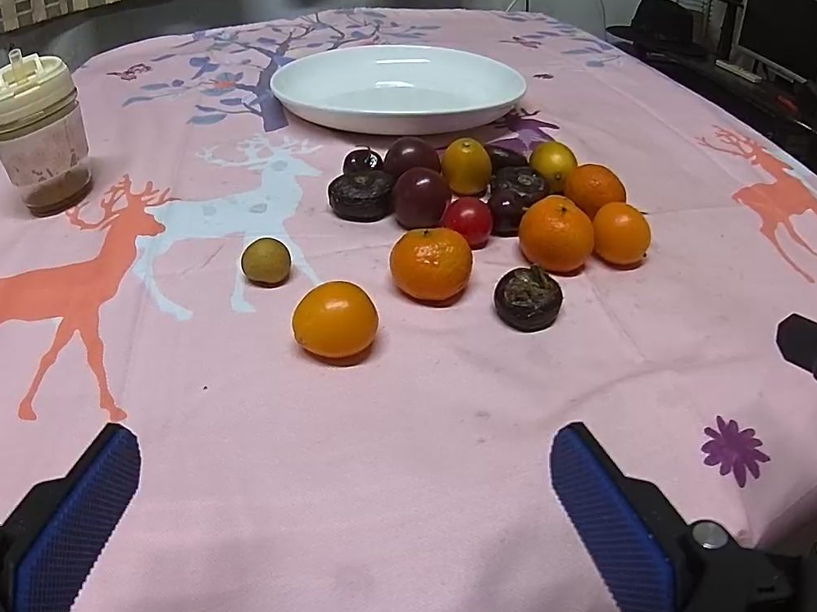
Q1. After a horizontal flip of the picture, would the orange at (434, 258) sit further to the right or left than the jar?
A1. left

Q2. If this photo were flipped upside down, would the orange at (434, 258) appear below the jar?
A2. no

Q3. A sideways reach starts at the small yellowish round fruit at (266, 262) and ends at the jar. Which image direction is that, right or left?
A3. left

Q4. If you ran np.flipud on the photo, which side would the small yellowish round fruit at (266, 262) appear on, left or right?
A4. left

